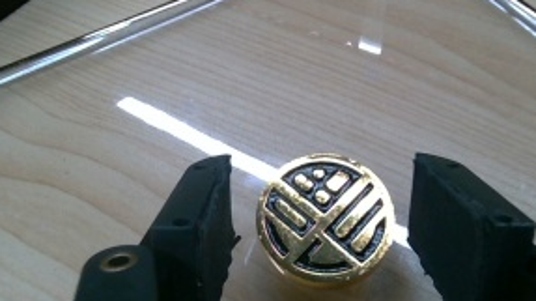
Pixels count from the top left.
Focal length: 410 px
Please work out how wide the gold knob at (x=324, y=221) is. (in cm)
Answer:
2.8 cm
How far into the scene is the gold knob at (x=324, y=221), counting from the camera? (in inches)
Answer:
3.7 in
